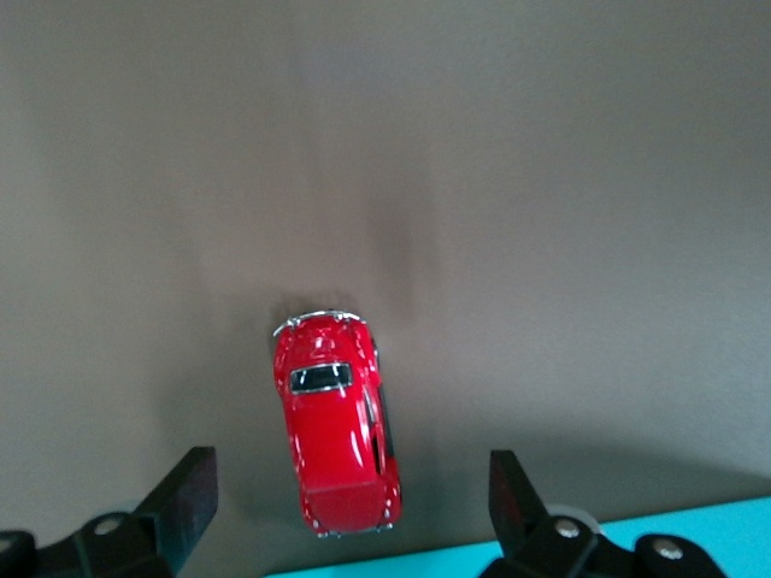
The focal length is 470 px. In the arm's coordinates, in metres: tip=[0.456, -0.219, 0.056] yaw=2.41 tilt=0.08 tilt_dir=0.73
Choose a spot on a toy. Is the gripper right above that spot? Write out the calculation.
Toy: pixel (325, 361)
Where the gripper would land: (360, 437)
Error right in the picture ≈ -0.013 m
Error up in the picture ≈ 0.029 m
Picture right, in the arm's axes = (cos(yaw), sin(yaw)) = (cos(2.41), sin(2.41)) = (-0.744, 0.668)
Picture up, in the arm's axes = (-sin(yaw), cos(yaw)) = (-0.668, -0.744)
Move = error right × picture right + error up × picture up = -0.013 × (-0.744, 0.668) + 0.029 × (-0.668, -0.744) = (-0.010, -0.030) m
Goal = tip + move = (0.456, -0.219) + (-0.010, -0.030) = (0.446, -0.249) m
Distance to move = √((-0.010)² + (-0.030)²) = 0.032 m
Lined up (within 0.02 m)? 0.032 ≥ 0.02, so no
